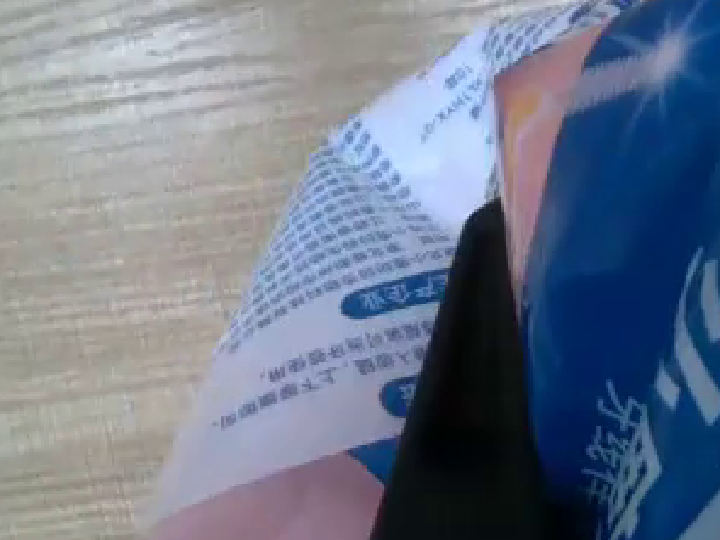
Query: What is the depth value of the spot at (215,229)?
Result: 184 mm
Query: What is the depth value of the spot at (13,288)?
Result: 200 mm
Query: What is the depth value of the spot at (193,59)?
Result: 179 mm
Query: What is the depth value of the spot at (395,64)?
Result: 167 mm
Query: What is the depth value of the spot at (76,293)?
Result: 195 mm
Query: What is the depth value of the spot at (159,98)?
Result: 183 mm
